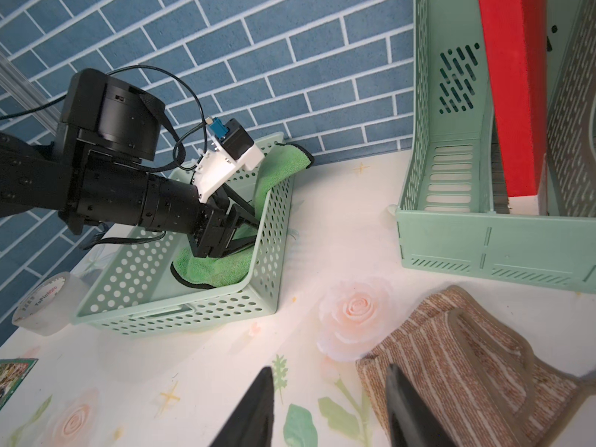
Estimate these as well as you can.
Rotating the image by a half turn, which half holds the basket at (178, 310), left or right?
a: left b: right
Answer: b: right
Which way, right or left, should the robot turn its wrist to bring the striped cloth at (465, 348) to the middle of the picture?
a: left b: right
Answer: b: right
